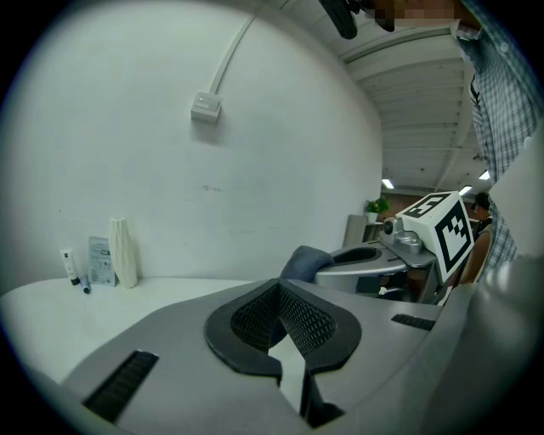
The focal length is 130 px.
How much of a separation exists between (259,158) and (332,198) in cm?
53.7

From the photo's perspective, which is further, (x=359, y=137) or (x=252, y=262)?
(x=359, y=137)

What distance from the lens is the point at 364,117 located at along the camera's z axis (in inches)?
38.44

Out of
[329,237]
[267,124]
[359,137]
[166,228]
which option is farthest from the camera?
[359,137]

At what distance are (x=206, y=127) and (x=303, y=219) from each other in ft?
1.897

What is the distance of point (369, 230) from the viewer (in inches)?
40.06

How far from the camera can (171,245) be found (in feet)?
1.144

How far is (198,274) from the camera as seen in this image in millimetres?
407

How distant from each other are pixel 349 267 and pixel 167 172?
49.1 cm

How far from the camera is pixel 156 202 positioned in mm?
310

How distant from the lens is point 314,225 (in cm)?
71.8

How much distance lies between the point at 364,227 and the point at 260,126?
928 mm

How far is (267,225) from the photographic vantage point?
54.1 cm

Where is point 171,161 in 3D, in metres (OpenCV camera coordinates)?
(-0.320, -0.169, 0.313)

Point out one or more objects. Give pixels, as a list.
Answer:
- cloth (305,260)

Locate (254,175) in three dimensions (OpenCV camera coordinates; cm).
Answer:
(-8.0, -15.7, 47.4)

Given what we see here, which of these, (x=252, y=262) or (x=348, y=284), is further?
(x=252, y=262)

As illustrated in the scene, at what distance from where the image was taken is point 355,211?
1.021 meters
